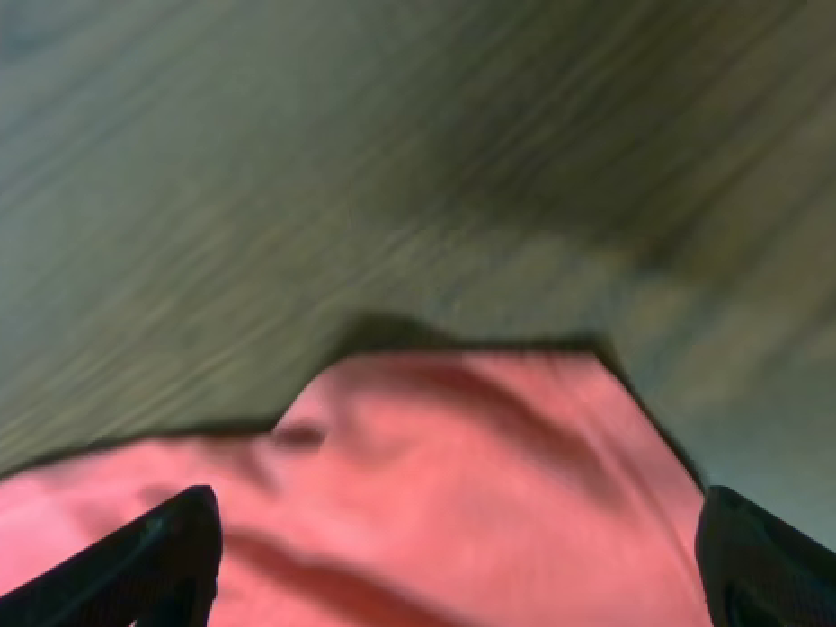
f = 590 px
The Euclidean distance from the gripper fingertips to the red fabric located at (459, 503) is 0.098 m.
